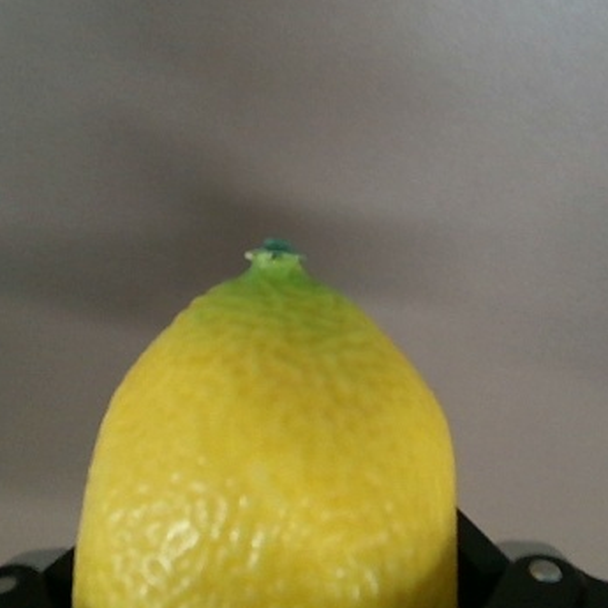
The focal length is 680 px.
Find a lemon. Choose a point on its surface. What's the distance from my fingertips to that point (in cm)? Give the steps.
Where the fingertips would meet: at (295, 490), depth ≈ 16.4 cm
Lemon: at (268, 504), depth ≈ 8.6 cm
Ahead = object depth − fingertip depth = 8.6 − 16.4 = -7.8 cm
Right of the fingertips ≈ 0.2 cm
Down from the fingertips ≈ -2.6 cm
Total distance = √(ahead² + right² + down²) = √((-7.8)² + 0.2² + (-2.6)²) = 8.2 cm
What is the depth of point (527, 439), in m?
0.307
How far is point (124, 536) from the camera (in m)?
0.091
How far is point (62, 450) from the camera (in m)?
0.324
